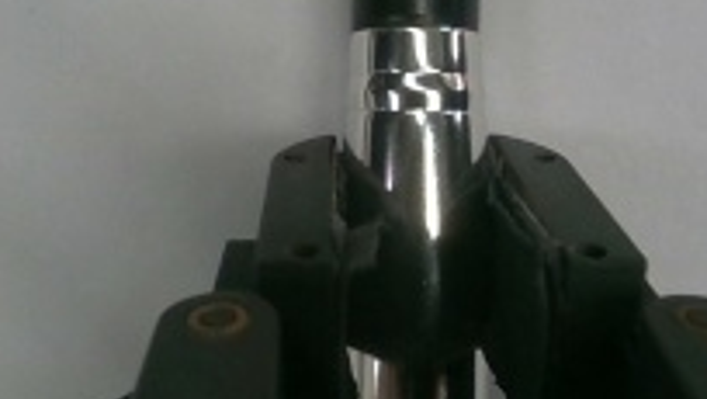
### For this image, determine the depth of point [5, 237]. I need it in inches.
4.5 inches.

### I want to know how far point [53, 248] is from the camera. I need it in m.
0.113 meters.

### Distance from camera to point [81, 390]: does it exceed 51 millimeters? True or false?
True.

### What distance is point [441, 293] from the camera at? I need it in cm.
8.4 centimeters.

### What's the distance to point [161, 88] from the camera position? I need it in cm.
11.0 centimeters.

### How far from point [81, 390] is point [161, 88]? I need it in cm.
4.8 centimeters.

